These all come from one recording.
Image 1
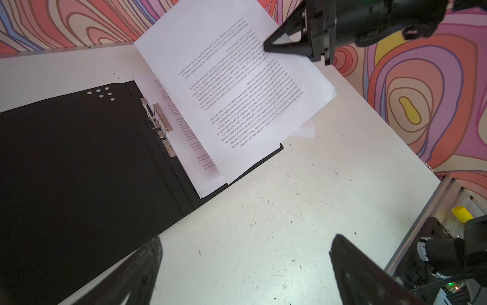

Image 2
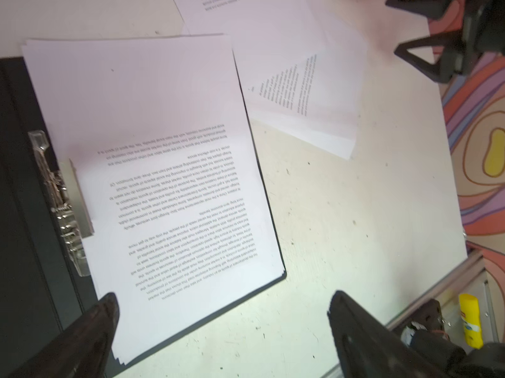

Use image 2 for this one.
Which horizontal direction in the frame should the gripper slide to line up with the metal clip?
Left
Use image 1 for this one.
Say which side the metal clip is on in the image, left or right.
Left
